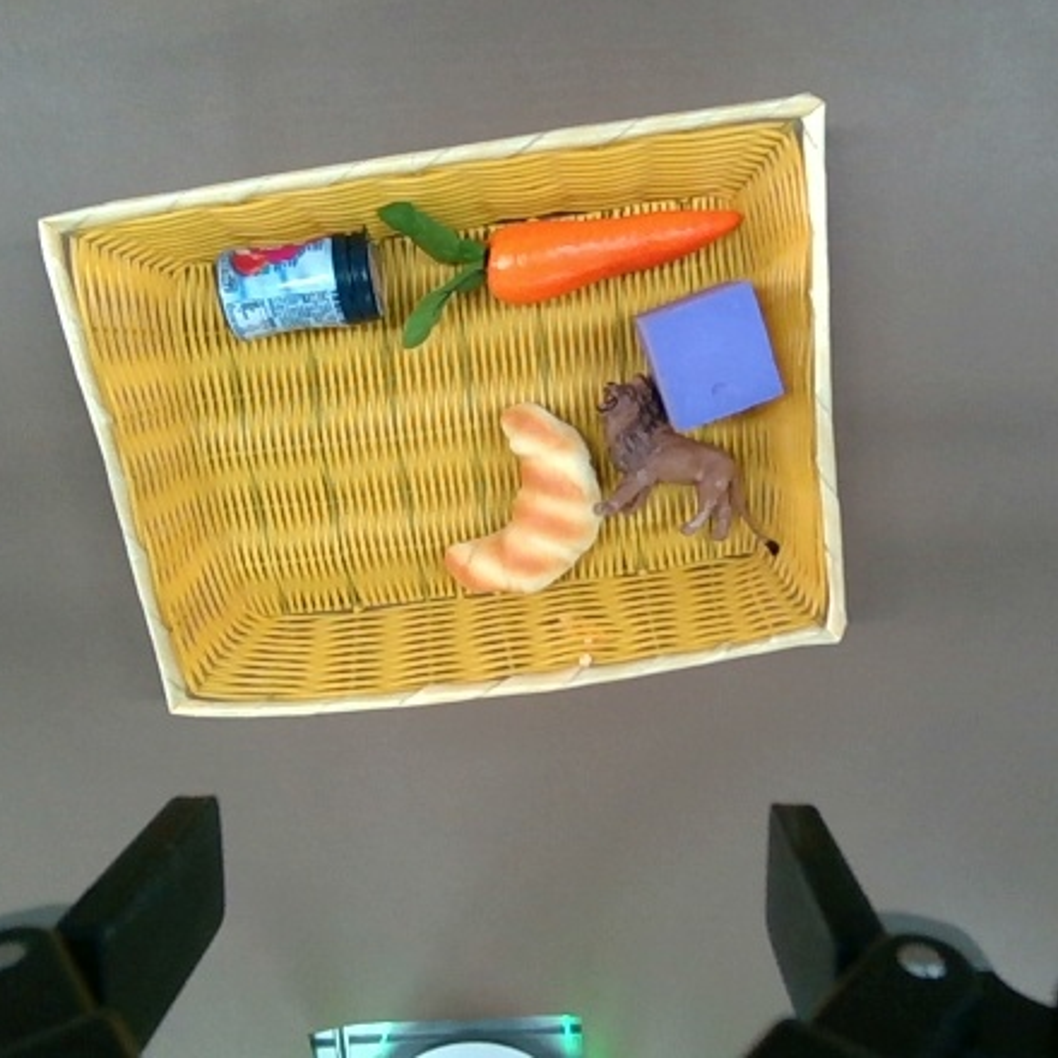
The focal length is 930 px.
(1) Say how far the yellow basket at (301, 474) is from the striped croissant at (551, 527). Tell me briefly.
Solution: Around 15.3 centimetres.
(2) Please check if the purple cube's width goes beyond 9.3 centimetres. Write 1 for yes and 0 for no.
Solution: 0
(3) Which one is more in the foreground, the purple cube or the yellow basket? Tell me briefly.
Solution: The purple cube, it seems.
